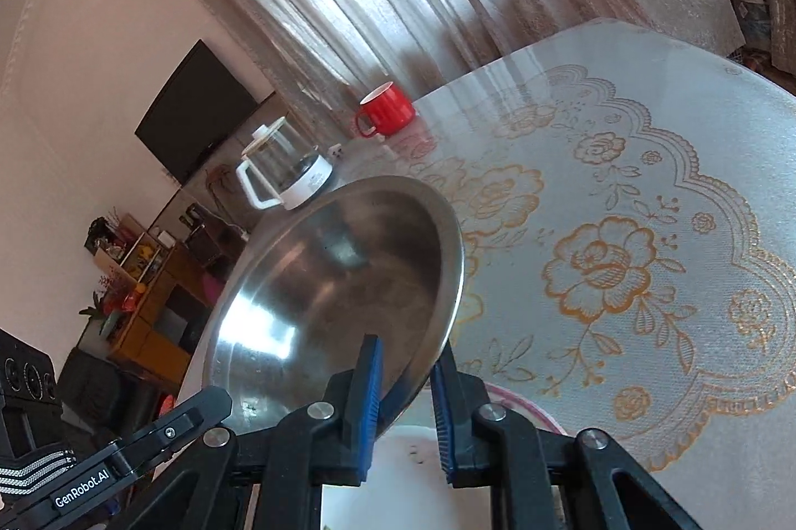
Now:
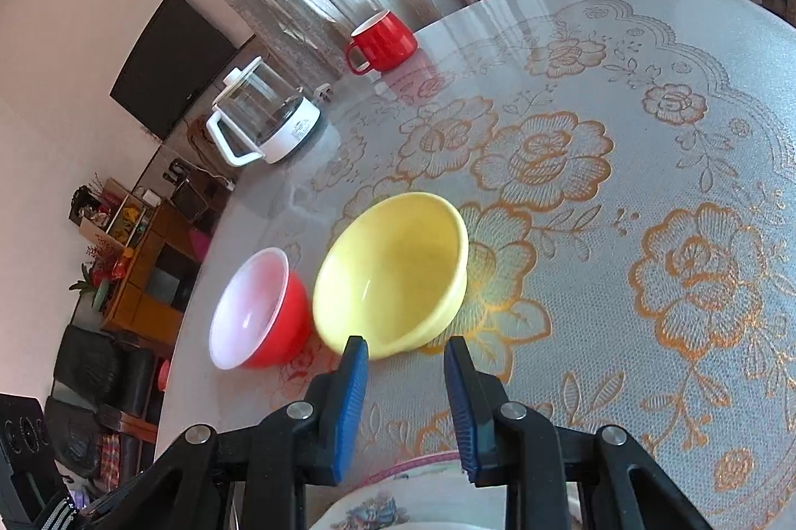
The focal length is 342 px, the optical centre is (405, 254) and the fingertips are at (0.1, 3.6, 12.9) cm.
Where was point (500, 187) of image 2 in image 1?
[461, 222]
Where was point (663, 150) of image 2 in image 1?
[581, 184]
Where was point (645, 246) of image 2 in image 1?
[556, 251]
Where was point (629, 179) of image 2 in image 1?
[552, 208]
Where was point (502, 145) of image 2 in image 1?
[466, 193]
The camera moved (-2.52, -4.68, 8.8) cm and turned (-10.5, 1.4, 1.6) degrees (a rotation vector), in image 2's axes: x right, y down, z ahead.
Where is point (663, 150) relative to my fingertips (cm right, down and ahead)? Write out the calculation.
Match in image 1: (581, 184)
Lens distortion: too large to triangulate
Depth by eye ≈ 17.6 cm
Right of the camera ≈ 17.7 cm
Down from the camera ≈ -7.1 cm
Offset = (right, down, depth) − fingertips = (17.7, -7.1, 17.6) − (0.1, 3.6, 12.9) = (17.6, -10.7, 4.7) cm
Between the fingers? no
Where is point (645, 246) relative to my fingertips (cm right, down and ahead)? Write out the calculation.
Match in image 1: (556, 251)
Lens distortion: too large to triangulate
Depth by eye ≈ 15.9 cm
Right of the camera ≈ 13.7 cm
Down from the camera ≈ -0.5 cm
Offset = (right, down, depth) − fingertips = (13.7, -0.5, 15.9) − (0.1, 3.6, 12.9) = (13.6, -4.1, 3.0) cm
Between the fingers? no
